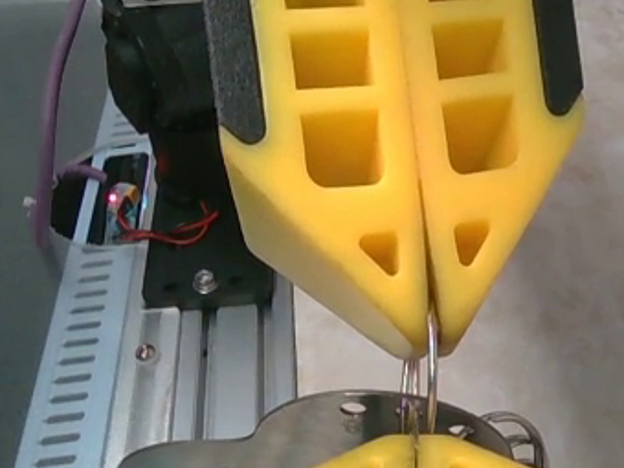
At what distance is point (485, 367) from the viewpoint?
14.41 inches

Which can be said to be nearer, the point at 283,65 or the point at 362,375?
the point at 283,65

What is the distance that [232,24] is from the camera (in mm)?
97

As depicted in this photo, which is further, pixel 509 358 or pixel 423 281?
pixel 509 358

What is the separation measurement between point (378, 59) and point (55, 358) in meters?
0.341

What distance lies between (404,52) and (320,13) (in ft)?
0.041

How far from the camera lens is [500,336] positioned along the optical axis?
37.7 centimetres

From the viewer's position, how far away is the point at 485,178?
97 millimetres

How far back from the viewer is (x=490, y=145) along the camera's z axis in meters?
0.106

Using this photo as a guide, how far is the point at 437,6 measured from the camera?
0.321ft

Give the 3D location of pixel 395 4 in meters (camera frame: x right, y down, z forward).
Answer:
(0.012, -0.032, 0.098)

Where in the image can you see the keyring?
[424, 375]

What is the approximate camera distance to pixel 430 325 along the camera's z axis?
9.7cm

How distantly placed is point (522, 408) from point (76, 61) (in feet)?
1.428

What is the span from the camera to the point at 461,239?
0.320 feet

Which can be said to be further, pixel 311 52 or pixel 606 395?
pixel 606 395

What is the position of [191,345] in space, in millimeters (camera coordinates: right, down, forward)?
(-61, 58, 394)

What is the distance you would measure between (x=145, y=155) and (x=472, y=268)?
0.436 metres
